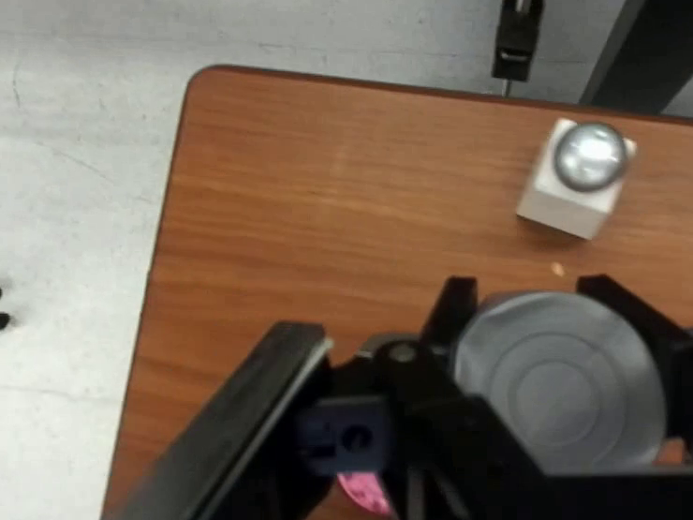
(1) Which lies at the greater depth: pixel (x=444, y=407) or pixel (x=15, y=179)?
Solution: pixel (x=15, y=179)
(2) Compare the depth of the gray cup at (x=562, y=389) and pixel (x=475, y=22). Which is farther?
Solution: pixel (x=475, y=22)
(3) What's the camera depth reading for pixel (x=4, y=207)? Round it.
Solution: 47 inches
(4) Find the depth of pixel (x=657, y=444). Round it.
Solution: 4 inches
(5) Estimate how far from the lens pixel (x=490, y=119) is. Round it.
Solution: 13 inches
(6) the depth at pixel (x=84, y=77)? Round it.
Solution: 47 inches
